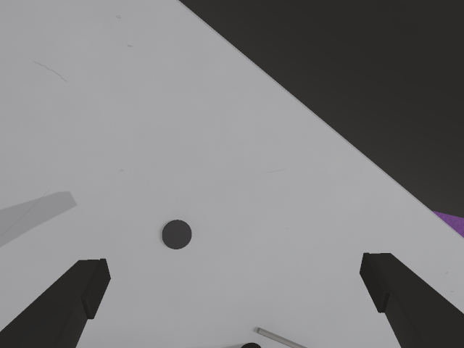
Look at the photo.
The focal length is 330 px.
1. Robot self-check: advance 25 centimeters in gripper direction; still short of pixel <255, 255>? Return a boolean.
False
2. Which one is closer to the fingertips here, the driver bit or the coin seen at <176, 234>?
coin
3. Pixel <6, 43>: how do the jaws need to move on all three axes to get there? In centimeters, please. No need to be exact.
left by 13; up by 5; forward by 12
4. If I wanted my jaws lined up with pixel <9, 214>, how far would I slide sideways? In centimeters, please. No need to be exact.
left by 13
5. Which side would I find pixel <255, 255> on relative to my fingers, left or right?
right
6. How far away does pixel <9, 214> sit from the point where this was shot? In centimeters, please. No need to be exact. Digits only.
19
